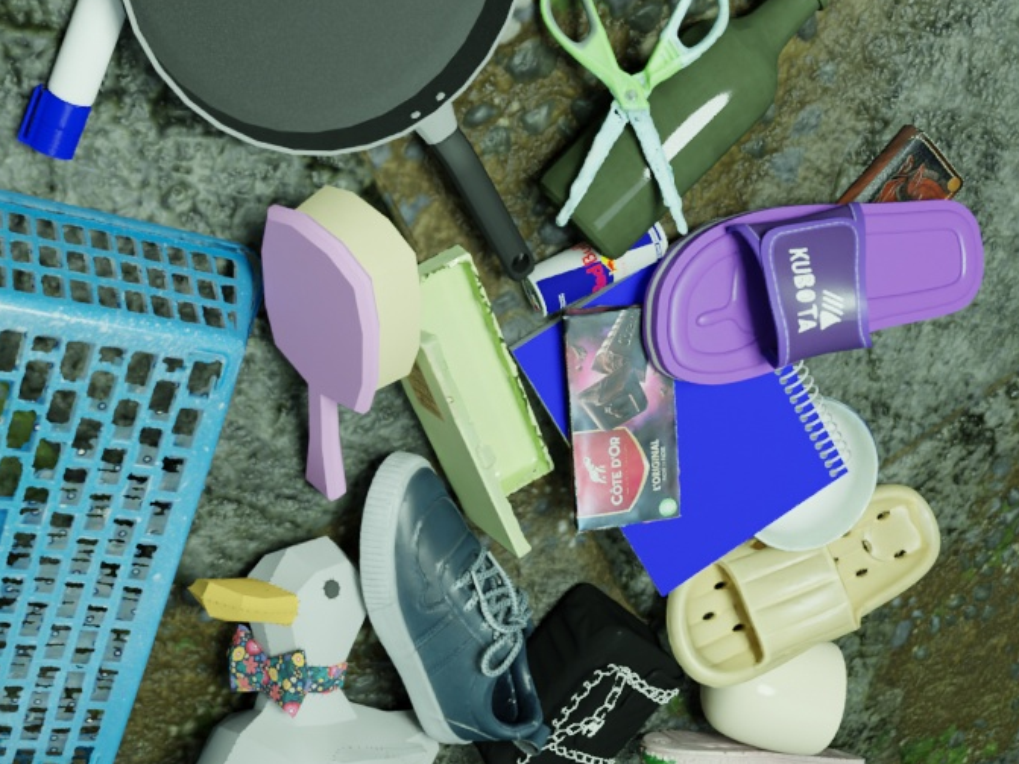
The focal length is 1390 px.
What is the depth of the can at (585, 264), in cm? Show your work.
Edge pixels: (528, 298), (663, 230)
Actual size across the line of sight ≈ 9.8 cm
Size in pixels = √((663 - 528)² + (298 - 230)²) = 151 px
Distance = focal length × actual size / size in pixels = 1390 × 9.8 / 151 = 90.2 cm
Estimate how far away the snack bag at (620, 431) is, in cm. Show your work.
Edge pixels: (615, 309), (629, 525)
Actual size across the line of sight ≈ 14.5 cm
Size in pixels = √((629 - 615)² + (525 - 309)²) = 216 px
Distance = focal length × actual size / size in pixels = 1390 × 14.5 / 216 = 93.3 cm
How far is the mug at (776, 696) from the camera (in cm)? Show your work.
Edge pixels: (700, 698), (846, 698)
Actual size across the line of sight ≈ 12.0 cm
Size in pixels = 846 - 700 = 146 px
Distance = focal length × actual size / size in pixels = 1390 × 12.0 / 146 = 114.2 cm
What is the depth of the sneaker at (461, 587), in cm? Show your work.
Edge pixels: (389, 455), (531, 750)
Actual size across the line of sight ≈ 21.9 cm
Size in pixels = √((531 - 389)² + (750 - 455)²) = 327 px
Distance = focal length × actual size / size in pixels = 1390 × 21.9 / 327 = 93.1 cm
